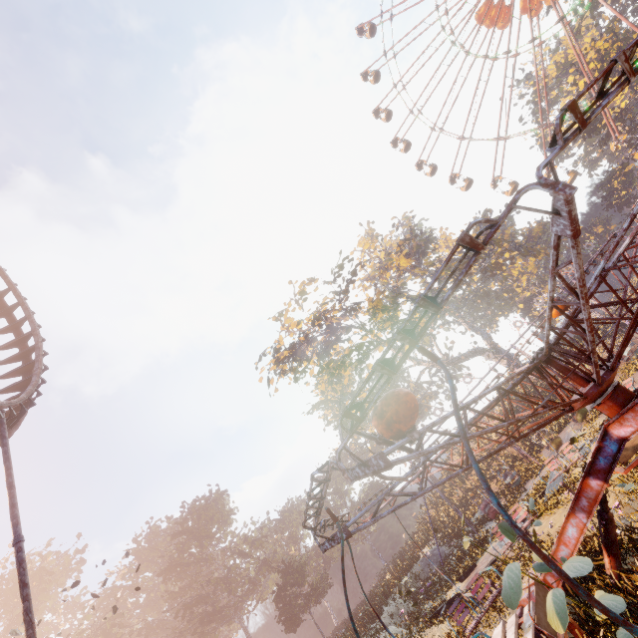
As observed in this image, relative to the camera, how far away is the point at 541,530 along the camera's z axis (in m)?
11.2

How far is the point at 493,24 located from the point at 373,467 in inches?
1875

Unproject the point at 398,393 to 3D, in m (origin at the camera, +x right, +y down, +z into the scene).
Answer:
(0.82, 0.76, 3.28)

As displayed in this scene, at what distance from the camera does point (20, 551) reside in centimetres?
700

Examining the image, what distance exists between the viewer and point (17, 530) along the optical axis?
23.8ft

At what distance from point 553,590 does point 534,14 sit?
157 feet

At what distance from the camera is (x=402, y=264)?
45.4 m

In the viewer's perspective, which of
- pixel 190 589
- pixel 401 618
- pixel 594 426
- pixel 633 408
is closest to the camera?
pixel 633 408

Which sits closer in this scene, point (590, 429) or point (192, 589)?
point (590, 429)

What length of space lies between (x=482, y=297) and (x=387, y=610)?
40736 millimetres

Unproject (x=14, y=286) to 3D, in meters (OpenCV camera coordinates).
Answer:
(-13.66, -1.45, 14.30)

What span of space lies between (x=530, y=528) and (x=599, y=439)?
9970mm

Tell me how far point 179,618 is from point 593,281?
261 ft

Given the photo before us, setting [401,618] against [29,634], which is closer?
[29,634]

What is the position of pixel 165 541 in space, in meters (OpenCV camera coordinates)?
(-30.12, 43.85, 62.78)

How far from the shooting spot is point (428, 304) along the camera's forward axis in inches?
89.7

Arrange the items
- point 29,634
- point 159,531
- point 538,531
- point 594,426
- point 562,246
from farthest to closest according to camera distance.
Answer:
point 159,531
point 562,246
point 594,426
point 538,531
point 29,634

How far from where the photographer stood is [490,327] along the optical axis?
6762 centimetres

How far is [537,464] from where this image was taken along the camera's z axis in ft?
68.8

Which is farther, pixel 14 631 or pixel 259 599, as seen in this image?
pixel 259 599

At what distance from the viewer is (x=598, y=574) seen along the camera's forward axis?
637cm

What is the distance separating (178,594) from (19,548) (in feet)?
190

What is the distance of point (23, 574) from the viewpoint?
6727 millimetres
